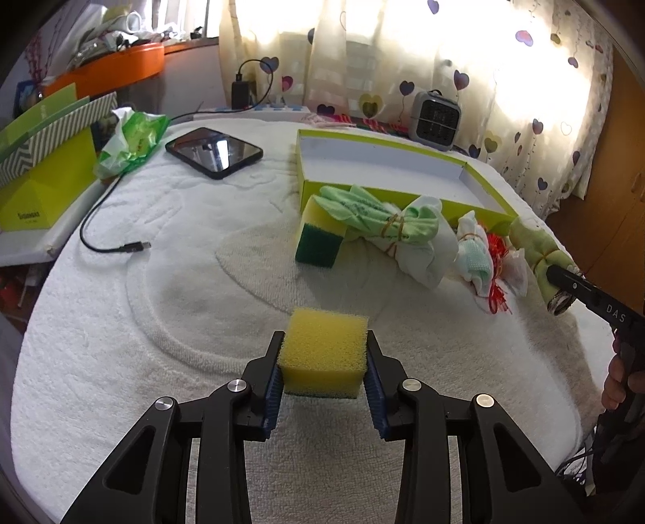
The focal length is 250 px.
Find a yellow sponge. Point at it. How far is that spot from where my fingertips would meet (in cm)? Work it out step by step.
Where the fingertips would meet: pixel (321, 338), depth ≈ 13.1 cm
Yellow sponge: pixel (325, 357), depth ≈ 9.5 cm
Forward = object depth - fingertip depth = 9.5 - 13.1 = -3.6 cm
Right of the fingertips ≈ 0.2 cm
Down from the fingertips ≈ -0.2 cm
Straight-line distance = sqrt(forward^2 + right^2 + down^2) = sqrt((-3.6)^2 + 0.2^2 + (-0.2)^2) = 3.6 cm
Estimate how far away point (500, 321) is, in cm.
16.9
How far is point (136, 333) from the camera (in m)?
0.123
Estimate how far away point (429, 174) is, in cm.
32.7
